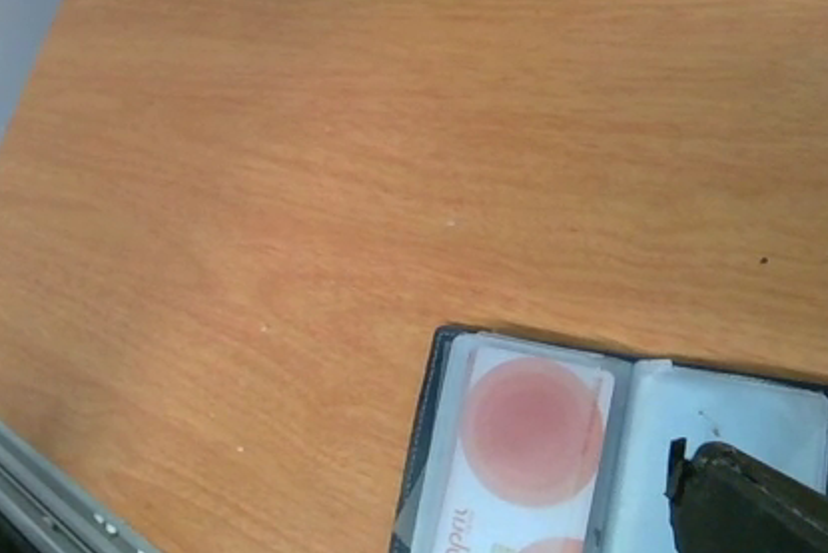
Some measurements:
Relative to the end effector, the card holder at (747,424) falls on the right.
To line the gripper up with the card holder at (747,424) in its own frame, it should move 5.5 in right and 3.8 in down.
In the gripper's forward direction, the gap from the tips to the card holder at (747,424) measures 4.8 in.
